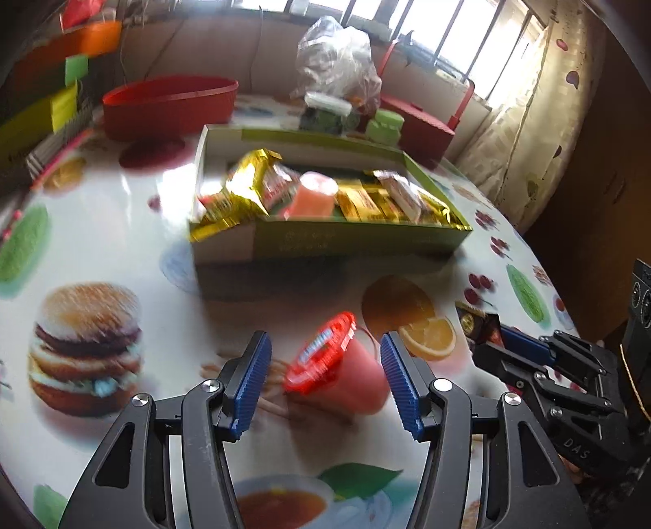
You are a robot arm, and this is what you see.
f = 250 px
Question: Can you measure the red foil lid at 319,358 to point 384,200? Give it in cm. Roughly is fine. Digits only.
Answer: 17

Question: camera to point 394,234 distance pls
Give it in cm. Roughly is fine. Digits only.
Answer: 18

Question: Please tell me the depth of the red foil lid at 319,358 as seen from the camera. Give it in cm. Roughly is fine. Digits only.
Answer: 10

